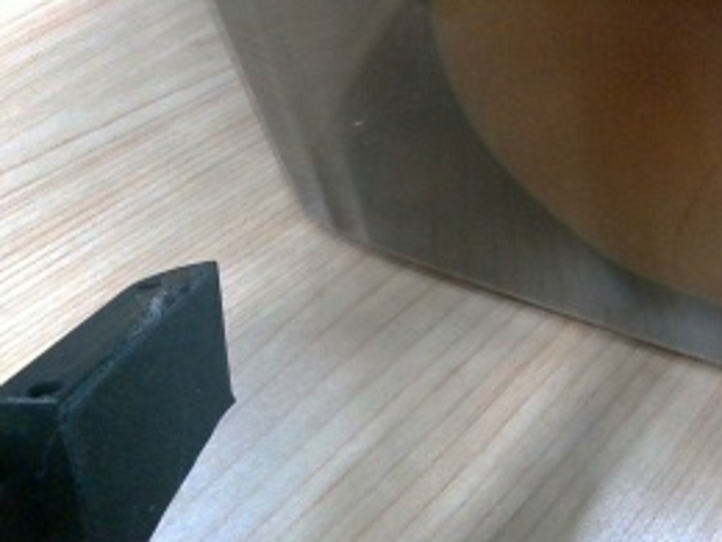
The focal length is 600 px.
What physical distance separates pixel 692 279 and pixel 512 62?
54 mm

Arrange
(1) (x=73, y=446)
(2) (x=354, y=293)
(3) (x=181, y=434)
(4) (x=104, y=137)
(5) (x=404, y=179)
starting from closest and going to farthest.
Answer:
(1) (x=73, y=446) < (3) (x=181, y=434) < (5) (x=404, y=179) < (2) (x=354, y=293) < (4) (x=104, y=137)

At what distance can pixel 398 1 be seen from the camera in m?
0.08

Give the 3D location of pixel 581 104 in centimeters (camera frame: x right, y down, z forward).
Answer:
(3.2, -2.4, 8.4)

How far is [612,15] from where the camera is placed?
0.239 ft

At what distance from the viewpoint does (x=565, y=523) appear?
12.4cm

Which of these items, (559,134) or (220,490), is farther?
(220,490)

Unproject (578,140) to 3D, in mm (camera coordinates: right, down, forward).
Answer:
(34, -20, 89)

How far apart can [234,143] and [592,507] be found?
136 millimetres

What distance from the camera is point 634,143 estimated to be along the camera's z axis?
8.6 cm

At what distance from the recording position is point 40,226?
0.559 feet

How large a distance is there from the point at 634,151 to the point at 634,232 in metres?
0.03

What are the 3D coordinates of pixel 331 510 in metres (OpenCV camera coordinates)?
(-0.006, 0.051, 0.129)

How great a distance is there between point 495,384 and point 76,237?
11.6cm

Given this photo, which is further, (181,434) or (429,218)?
(429,218)

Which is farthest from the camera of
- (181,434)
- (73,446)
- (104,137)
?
(104,137)

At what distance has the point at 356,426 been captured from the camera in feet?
0.45

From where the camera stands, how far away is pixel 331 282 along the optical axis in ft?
0.51

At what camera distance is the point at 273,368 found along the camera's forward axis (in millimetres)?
146

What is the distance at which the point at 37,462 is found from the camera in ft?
0.21

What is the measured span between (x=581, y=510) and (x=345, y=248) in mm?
85

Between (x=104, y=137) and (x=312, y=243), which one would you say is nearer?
(x=312, y=243)

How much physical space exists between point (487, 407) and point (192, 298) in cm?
7.8
